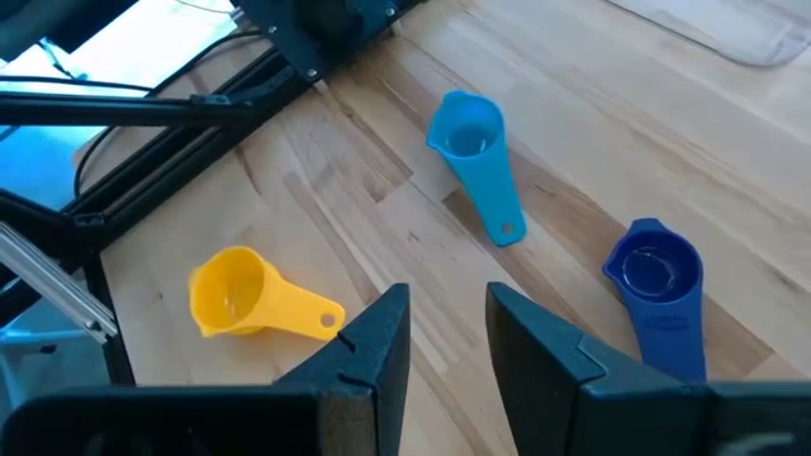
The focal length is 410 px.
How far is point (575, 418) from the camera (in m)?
0.06
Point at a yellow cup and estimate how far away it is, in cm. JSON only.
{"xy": [223, 279], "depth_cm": 35.9}
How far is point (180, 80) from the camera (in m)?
0.54
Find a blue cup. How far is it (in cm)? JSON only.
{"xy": [465, 132], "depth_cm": 36.9}
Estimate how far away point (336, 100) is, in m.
0.45
